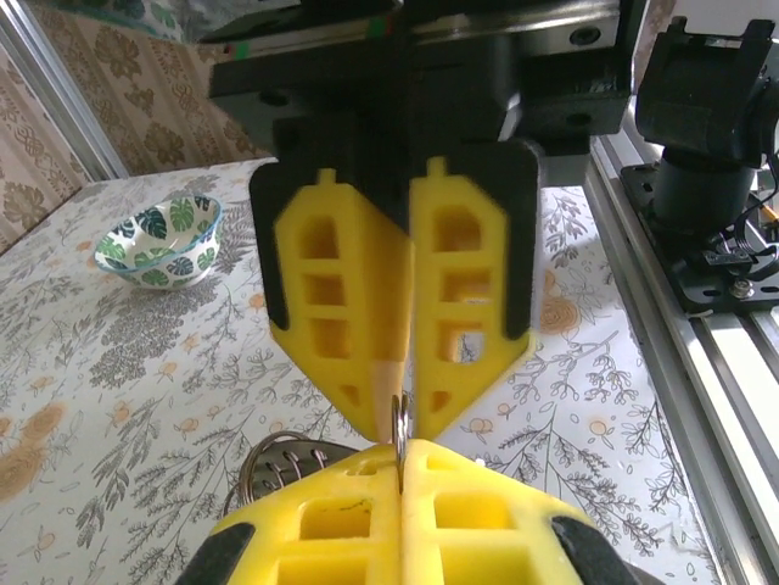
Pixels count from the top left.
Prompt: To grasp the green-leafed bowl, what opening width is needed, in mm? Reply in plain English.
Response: The estimated width of the green-leafed bowl is 120mm.

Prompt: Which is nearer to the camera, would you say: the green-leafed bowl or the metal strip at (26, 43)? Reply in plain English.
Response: Checking the green-leafed bowl against the metal strip at (26, 43), the one with less depth is the green-leafed bowl.

